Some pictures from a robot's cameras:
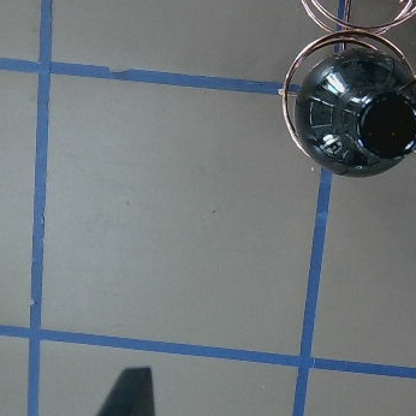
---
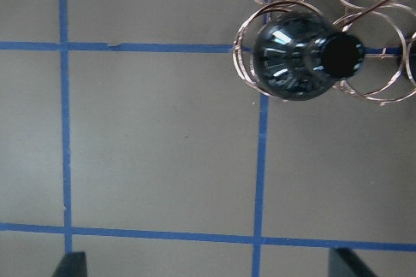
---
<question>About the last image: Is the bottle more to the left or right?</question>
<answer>right</answer>
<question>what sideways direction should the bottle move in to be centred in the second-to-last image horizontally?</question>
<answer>left</answer>
